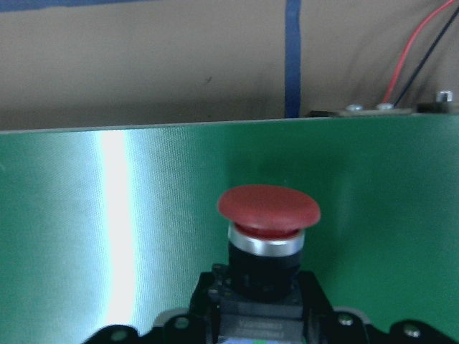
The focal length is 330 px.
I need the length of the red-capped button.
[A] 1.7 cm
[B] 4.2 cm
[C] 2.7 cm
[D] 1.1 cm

B

